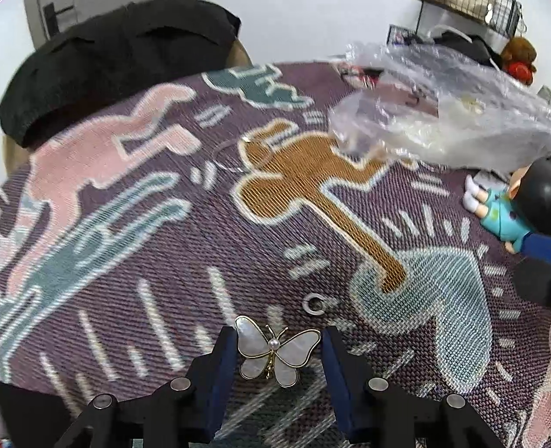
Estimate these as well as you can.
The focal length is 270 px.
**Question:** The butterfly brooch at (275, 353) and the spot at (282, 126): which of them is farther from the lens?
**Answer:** spot at (282, 126)

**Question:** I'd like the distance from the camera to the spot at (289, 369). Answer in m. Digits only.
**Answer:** 0.114

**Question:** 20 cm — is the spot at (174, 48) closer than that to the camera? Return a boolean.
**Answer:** false

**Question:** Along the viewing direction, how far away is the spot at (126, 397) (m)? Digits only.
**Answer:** 0.106

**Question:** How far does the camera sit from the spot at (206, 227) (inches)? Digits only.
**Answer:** 7.0

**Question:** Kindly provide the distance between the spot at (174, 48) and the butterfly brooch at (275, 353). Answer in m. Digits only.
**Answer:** 0.477

